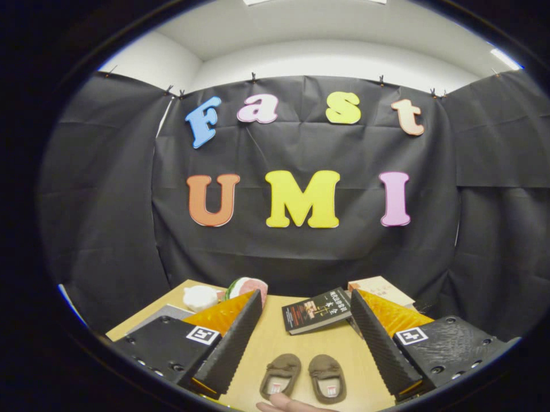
The tan book at pixel [380, 289] is at a depth of 53.1 cm.
The dark book at pixel [316, 311] is at a depth of 54.1 cm.
Point [309, 147] is at a depth of 87.7 cm.
Point [436, 183] is at a depth of 69.4 cm.
Point [396, 293] is at a depth of 46.6 cm.
Point [408, 201] is at a depth of 74.6 cm.
The picture puts point [410, 208] at a depth of 74.5 cm.
